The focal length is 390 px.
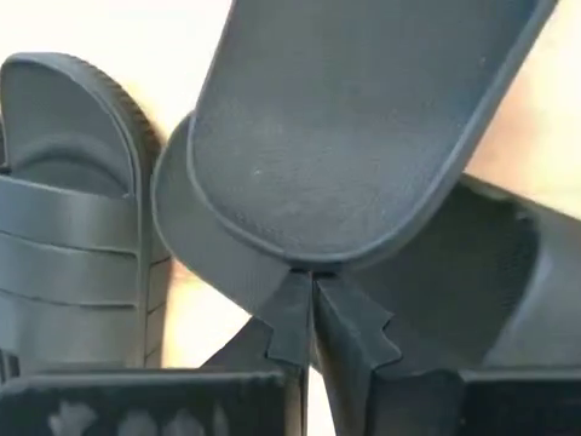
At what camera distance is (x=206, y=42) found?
0.574 feet

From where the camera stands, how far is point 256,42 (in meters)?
0.111

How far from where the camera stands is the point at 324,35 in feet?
0.347

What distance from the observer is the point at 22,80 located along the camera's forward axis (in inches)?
7.33

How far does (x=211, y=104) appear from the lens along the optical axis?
0.371ft

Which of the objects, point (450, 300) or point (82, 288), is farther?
point (82, 288)

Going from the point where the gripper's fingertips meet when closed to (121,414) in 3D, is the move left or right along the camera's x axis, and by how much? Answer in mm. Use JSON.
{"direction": "left", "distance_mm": 23}

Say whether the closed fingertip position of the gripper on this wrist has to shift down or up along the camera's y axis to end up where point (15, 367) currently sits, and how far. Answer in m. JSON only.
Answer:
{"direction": "down", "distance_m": 0.072}

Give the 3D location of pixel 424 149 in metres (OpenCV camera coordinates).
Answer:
(0.032, -0.017, 0.095)

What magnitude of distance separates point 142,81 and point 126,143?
0.126ft

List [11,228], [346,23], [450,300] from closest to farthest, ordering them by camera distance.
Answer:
[346,23]
[450,300]
[11,228]

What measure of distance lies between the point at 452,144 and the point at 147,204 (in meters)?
0.138

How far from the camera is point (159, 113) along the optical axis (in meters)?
0.193

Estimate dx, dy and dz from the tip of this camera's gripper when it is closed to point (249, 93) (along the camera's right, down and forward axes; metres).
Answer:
(-0.020, -0.054, 0.001)

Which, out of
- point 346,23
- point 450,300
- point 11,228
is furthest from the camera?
point 11,228

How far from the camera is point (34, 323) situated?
0.167 meters

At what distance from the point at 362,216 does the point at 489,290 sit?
0.054 metres

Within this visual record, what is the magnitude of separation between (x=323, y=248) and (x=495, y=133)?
8.0 cm

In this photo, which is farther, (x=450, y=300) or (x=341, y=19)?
(x=450, y=300)

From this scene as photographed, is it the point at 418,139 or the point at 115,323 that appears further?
the point at 115,323

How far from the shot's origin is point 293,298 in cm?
8.3

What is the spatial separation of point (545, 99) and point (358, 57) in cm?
6.9

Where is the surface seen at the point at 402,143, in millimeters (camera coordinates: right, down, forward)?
(28, -18, 97)

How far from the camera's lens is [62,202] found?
0.544ft

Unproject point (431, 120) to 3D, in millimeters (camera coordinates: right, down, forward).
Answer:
(34, -24, 96)

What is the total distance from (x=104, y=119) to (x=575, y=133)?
0.605 ft

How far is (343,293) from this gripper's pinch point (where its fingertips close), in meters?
0.024
